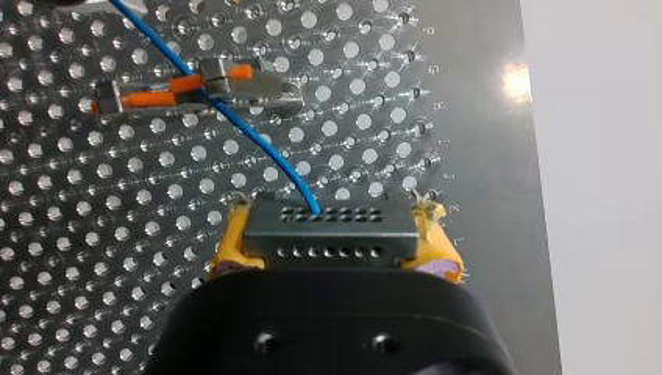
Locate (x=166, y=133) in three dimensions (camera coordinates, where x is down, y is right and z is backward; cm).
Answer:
(-4.1, -10.3, -29.1)

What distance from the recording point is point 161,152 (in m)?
0.29

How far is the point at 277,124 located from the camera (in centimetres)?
30.2

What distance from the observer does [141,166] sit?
0.967ft

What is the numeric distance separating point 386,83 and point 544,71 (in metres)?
0.10

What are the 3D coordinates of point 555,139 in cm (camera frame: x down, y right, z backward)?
(-3.9, 14.3, -30.4)

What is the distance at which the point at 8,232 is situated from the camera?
1.005ft

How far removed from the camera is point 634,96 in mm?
299

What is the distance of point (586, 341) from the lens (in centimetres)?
32.9

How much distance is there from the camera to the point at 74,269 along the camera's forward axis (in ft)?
1.02

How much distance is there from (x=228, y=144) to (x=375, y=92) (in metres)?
0.10

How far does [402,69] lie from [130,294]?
0.23 metres

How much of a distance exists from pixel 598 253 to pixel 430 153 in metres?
0.14

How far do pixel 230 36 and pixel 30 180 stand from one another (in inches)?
6.13

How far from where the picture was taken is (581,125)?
0.993 feet

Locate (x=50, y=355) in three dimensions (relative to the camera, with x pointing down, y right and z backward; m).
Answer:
(0.106, -0.193, -0.322)

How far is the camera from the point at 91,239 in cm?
30.5

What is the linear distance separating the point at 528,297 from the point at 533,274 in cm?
1.6
